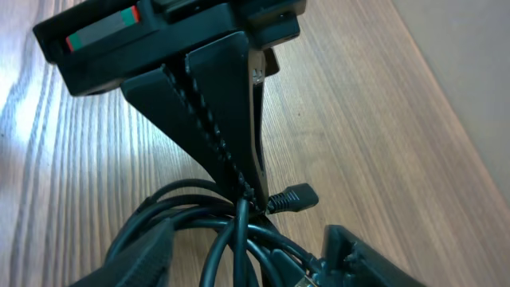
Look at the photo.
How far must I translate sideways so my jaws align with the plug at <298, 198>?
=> 2.5 centimeters to the right
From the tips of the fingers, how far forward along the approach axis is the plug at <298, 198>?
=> 4.6 centimeters
